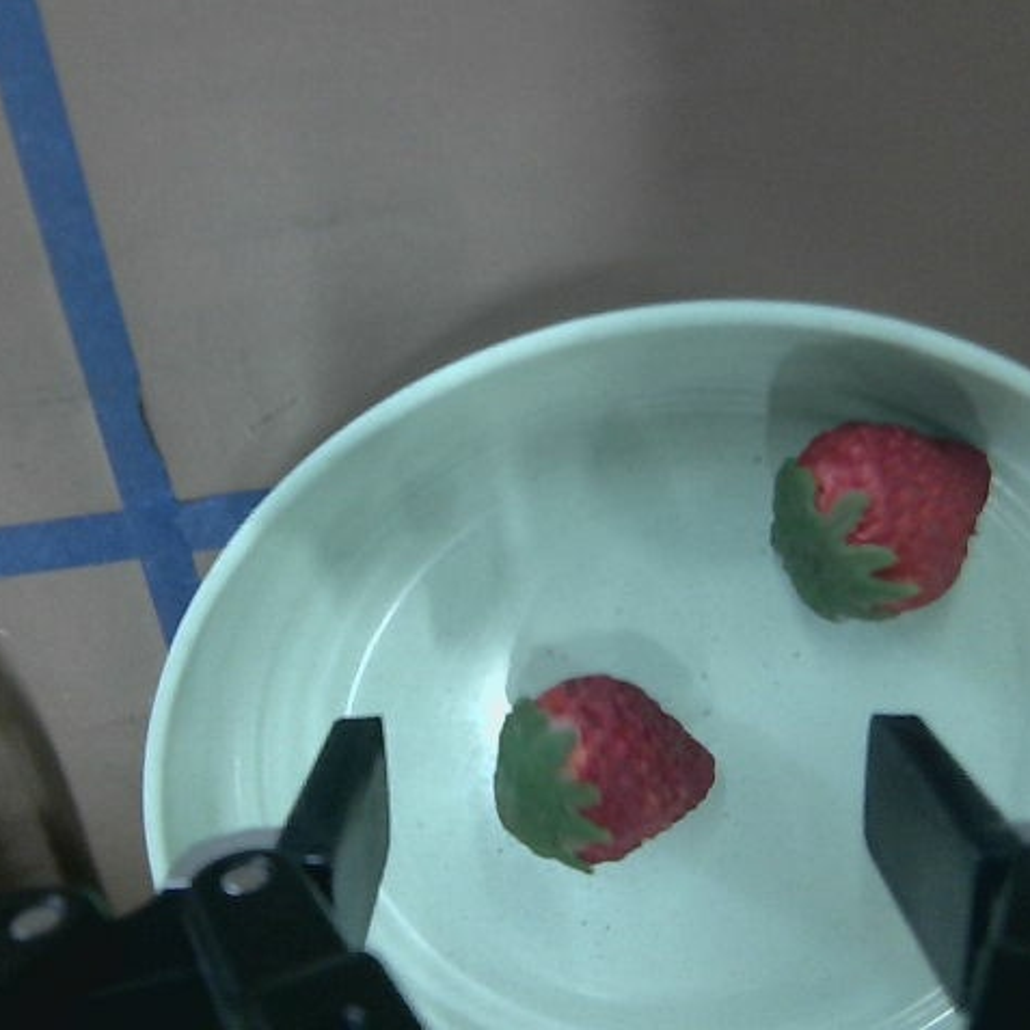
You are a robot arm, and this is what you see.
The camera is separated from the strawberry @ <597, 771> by 16.9 centimetres.
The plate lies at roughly 17.6 centimetres from the camera.
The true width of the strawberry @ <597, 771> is 3.4 centimetres.
